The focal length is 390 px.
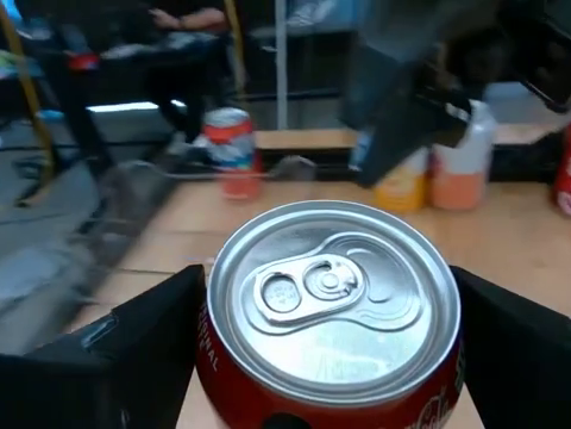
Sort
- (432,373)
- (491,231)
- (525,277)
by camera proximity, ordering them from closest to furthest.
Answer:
1. (432,373)
2. (525,277)
3. (491,231)

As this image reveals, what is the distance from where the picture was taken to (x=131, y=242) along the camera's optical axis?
1.682 feet

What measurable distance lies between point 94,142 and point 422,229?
1.943 m

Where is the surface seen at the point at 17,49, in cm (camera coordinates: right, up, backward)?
(-138.7, 85.1, -194.0)

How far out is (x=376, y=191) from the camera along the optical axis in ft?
1.613

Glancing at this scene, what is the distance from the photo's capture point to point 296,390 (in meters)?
0.067

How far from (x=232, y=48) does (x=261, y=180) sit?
2218 millimetres

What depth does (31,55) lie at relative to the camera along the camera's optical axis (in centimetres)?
190.6

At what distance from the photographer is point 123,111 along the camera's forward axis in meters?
3.506

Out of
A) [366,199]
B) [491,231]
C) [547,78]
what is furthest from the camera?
[366,199]

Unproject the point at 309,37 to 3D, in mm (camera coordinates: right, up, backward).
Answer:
(52, 379, -829)

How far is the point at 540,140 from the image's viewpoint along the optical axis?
0.490m

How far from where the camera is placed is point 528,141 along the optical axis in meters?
0.590

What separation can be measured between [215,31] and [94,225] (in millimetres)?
2075

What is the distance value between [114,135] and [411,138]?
3.260m

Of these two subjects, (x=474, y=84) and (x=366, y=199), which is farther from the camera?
(x=366, y=199)

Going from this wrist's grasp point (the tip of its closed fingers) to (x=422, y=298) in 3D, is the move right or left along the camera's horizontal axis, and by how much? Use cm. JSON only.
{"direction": "right", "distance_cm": 2.1}

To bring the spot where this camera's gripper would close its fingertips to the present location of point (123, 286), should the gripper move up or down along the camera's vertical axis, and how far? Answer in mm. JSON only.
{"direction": "down", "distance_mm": 67}

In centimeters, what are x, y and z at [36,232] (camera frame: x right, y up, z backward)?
(-142.0, -10.6, -213.9)

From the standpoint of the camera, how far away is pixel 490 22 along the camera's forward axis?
168mm

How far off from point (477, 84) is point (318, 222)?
19.9 cm

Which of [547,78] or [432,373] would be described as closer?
[432,373]

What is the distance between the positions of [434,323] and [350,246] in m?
0.024

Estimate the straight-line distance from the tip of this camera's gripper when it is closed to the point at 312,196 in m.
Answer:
0.452

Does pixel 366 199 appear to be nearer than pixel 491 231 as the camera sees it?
No

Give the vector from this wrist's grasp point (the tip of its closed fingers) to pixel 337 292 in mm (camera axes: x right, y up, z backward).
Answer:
(3, 4, 31)

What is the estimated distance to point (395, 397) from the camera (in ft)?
0.219
